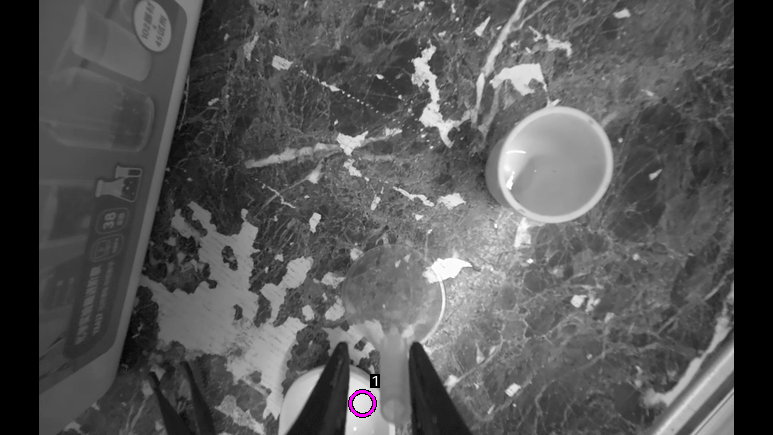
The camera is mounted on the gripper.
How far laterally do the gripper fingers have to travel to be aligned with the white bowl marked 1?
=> Left by 0.3 inches.
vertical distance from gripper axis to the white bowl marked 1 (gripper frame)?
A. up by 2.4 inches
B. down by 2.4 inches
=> B.
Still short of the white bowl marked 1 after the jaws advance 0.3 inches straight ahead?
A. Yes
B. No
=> A.
